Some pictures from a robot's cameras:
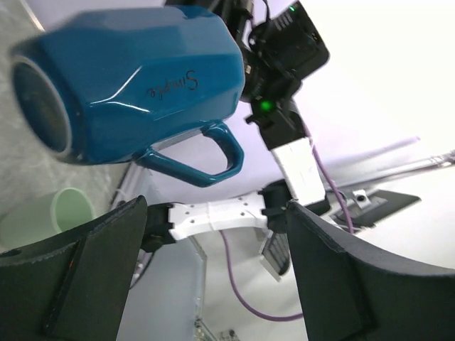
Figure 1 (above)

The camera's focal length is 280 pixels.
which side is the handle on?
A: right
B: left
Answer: B
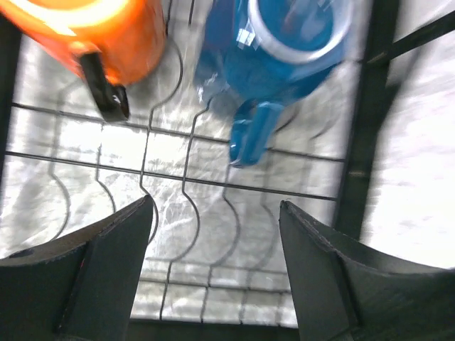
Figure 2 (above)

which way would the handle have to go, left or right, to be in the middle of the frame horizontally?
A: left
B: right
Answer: B
